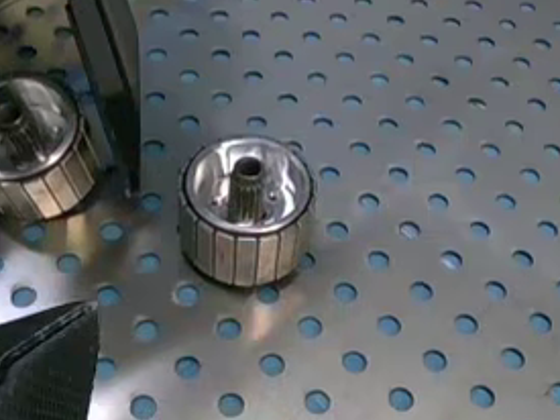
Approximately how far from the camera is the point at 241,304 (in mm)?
215

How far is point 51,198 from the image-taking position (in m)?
0.218

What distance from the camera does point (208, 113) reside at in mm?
257

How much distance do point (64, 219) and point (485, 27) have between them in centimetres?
17.0

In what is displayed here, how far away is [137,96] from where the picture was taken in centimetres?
21.7

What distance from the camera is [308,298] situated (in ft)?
0.714

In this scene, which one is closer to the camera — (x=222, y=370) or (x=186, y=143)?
(x=222, y=370)

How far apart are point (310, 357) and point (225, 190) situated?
0.048m

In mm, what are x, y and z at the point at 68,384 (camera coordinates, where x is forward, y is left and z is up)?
(89, 24, -20)

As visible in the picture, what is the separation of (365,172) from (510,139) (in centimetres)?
5.2

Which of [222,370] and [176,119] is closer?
[222,370]

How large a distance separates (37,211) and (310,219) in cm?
7.5

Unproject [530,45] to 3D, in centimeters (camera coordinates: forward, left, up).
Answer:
(29.4, -9.1, 6.0)

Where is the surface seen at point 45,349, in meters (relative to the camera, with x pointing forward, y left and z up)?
(0.083, 0.024, -0.015)

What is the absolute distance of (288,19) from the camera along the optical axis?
290 millimetres

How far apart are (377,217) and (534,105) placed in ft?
0.264

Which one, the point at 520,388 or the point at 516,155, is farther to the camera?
the point at 516,155

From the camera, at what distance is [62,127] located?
0.709ft

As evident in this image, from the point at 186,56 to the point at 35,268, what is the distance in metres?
0.094

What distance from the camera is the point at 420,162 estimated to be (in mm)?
252

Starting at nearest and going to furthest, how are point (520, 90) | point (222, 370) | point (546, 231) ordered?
point (222, 370) → point (546, 231) → point (520, 90)

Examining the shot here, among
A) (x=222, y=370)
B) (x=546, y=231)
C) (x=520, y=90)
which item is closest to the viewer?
(x=222, y=370)

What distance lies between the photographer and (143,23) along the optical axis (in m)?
0.282
